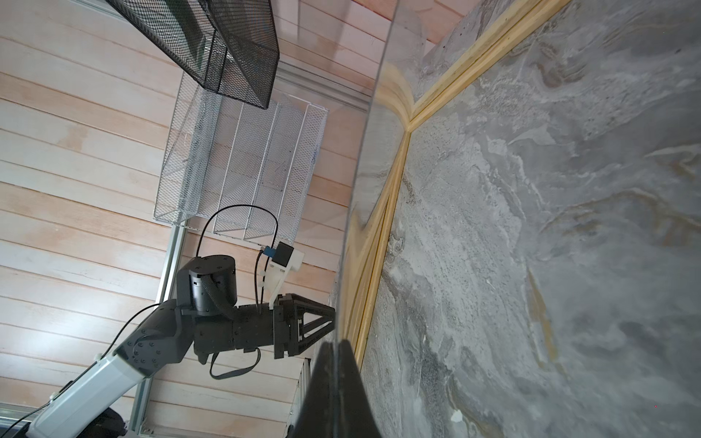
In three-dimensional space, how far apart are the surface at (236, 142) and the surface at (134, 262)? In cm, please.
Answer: 45.1
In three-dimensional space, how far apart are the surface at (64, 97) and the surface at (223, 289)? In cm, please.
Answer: 68.2
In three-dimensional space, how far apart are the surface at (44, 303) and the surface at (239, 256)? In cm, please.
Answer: 52.5
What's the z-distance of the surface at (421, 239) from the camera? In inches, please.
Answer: 11.1
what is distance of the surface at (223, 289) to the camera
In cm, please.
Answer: 32.7
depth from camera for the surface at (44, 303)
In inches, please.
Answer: 25.9
